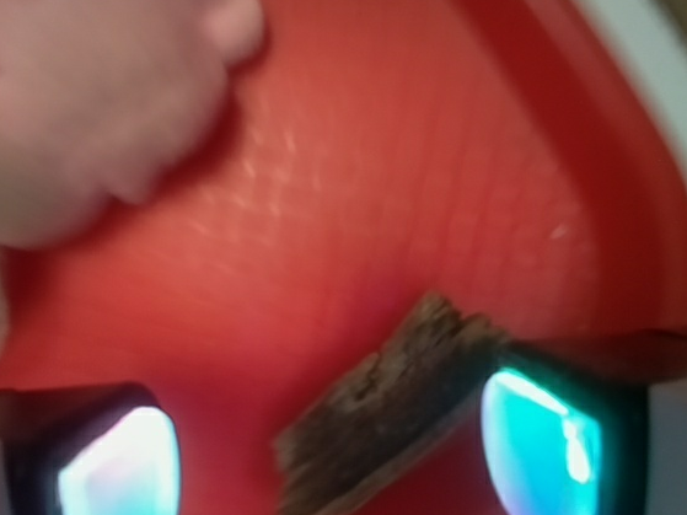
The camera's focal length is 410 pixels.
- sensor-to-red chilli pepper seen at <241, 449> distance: not in view
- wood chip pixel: <384, 406>
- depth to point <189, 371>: 10 centimetres
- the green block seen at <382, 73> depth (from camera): green block not visible
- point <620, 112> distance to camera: 8 centimetres
